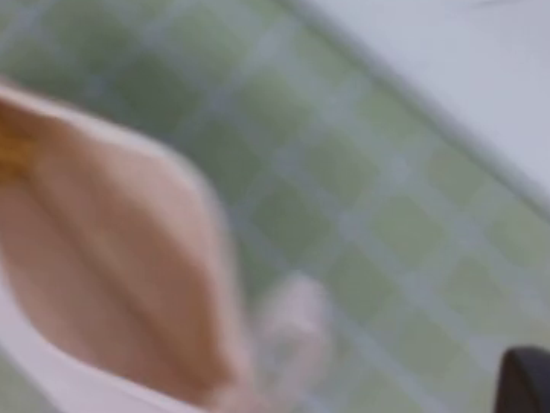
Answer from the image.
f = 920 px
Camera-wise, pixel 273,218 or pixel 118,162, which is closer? Pixel 118,162.
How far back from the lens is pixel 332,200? 19.3 in.
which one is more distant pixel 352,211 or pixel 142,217 Pixel 352,211.
